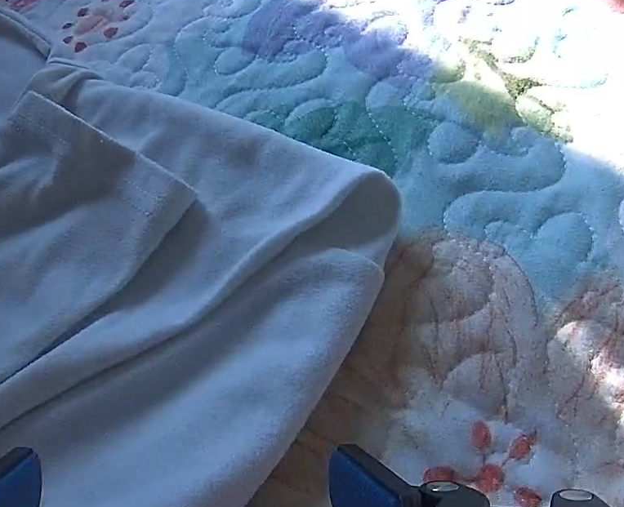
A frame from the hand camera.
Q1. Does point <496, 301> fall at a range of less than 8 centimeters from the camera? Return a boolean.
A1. false

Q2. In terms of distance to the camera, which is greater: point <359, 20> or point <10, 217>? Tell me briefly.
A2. It would be point <359, 20>.

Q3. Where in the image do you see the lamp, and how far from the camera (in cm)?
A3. I can't answer that: there isn't a lamp in the photo.

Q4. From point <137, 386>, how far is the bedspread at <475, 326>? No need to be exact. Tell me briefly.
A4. Roughly 11 centimeters.

